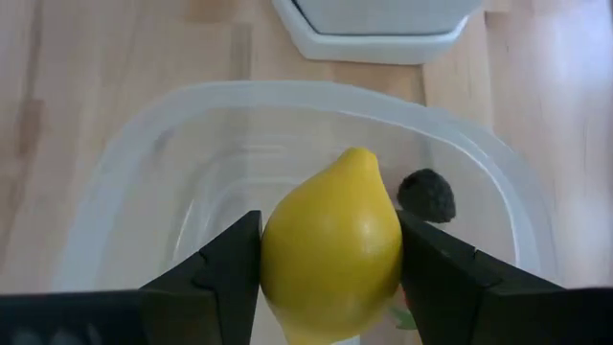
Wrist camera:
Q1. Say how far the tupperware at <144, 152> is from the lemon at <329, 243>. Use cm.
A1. Around 11.8 cm.

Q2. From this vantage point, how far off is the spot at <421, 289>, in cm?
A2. The depth is 8.6 cm.

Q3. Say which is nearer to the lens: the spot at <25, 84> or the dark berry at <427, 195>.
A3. The dark berry at <427, 195>.

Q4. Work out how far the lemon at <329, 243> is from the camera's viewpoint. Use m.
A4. Estimated at 0.084 m.

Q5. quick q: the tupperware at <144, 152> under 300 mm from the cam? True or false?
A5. True

